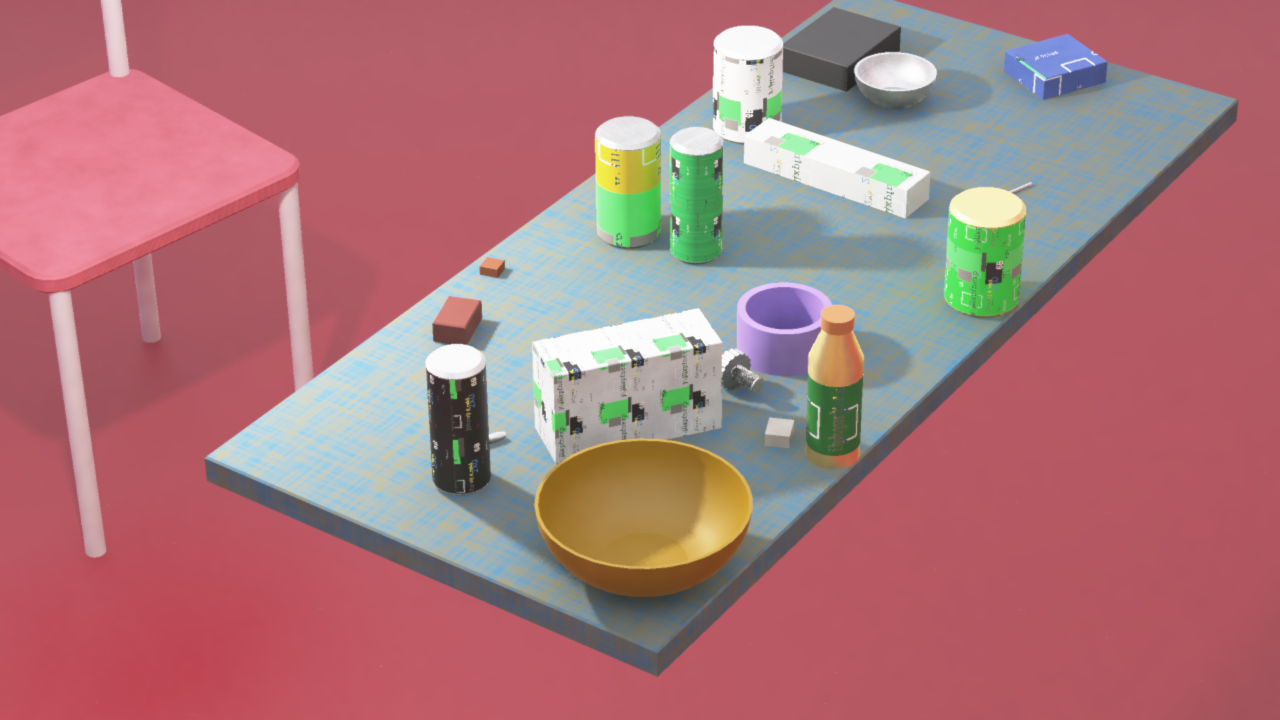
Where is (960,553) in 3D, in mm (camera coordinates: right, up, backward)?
(441, -267, -3972)

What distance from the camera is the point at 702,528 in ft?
8.32

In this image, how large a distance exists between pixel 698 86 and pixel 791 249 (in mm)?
2181

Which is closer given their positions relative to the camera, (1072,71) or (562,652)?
(1072,71)

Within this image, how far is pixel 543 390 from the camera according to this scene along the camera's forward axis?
2631 mm

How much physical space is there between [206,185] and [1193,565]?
4.730ft

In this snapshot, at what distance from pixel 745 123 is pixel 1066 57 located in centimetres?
39.4

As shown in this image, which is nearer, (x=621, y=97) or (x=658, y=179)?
(x=658, y=179)

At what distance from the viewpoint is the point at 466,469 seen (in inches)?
101.61

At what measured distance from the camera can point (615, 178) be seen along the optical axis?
2.90m

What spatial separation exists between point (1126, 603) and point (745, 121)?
1.11m

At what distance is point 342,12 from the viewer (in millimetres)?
5346

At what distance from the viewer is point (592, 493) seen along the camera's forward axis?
100.50 inches

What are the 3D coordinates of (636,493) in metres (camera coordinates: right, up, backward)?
(-0.003, -0.119, -2.564)

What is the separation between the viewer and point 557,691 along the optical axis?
3.73 metres

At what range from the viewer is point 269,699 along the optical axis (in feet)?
12.22

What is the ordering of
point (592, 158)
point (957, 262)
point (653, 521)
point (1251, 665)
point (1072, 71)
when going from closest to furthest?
point (653, 521) → point (957, 262) → point (1072, 71) → point (1251, 665) → point (592, 158)
